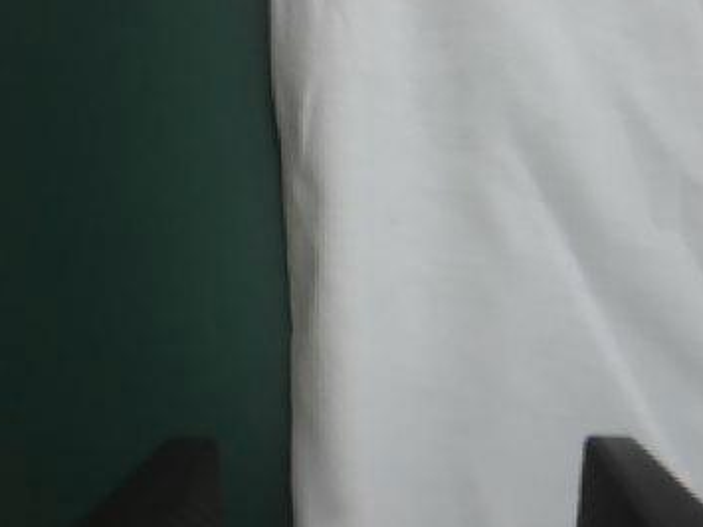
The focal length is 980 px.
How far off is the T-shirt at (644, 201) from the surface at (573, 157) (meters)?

0.021 m

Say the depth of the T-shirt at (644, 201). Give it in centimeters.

23.7 cm

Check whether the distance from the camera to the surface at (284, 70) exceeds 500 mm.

Nope

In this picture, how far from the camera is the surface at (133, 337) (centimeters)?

21.8 cm

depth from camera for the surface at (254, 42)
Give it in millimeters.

236 mm

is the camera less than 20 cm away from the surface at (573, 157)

Nope

